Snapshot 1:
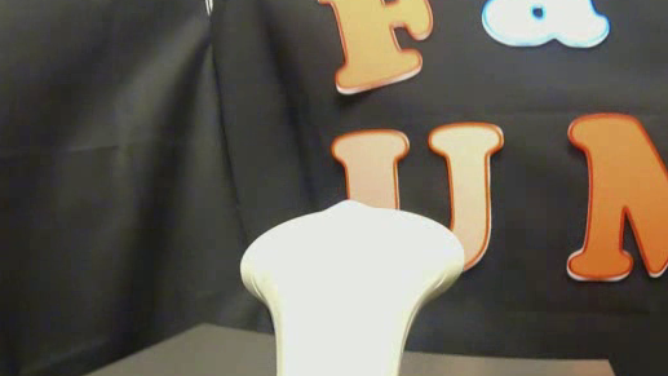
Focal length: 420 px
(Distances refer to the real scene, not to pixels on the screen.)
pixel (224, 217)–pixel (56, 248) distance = 413 mm.
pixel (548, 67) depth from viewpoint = 687 mm.
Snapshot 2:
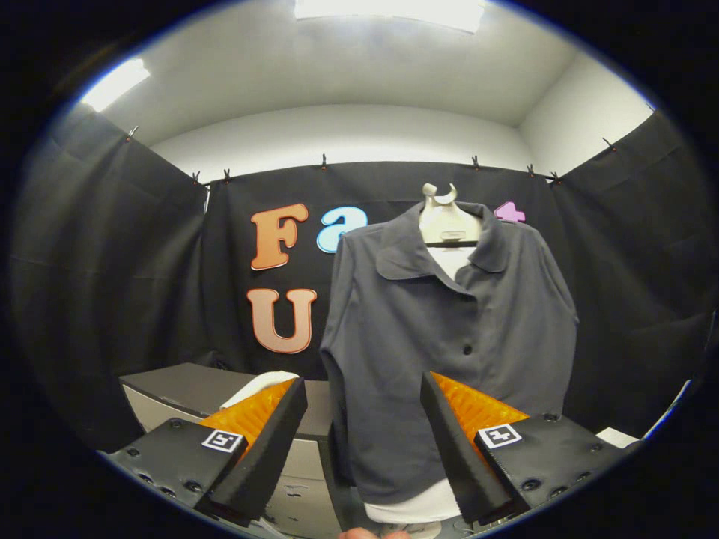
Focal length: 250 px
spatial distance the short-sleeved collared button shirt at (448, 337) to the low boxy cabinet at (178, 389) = 606 mm.
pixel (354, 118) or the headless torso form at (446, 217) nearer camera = The headless torso form at (446, 217).
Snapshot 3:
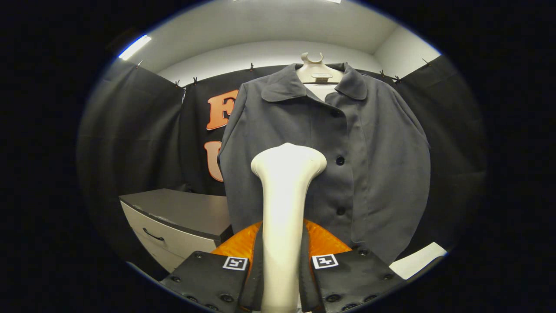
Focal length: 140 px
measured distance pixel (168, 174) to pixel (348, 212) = 1156 mm.
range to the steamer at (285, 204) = 121 mm.
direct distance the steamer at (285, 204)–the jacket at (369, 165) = 187 mm.
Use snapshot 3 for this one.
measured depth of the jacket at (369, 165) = 222 mm.
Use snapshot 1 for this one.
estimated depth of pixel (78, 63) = 698 mm.
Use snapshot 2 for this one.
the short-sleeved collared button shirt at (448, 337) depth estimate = 349 mm.
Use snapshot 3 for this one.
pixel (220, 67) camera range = 1233 mm.
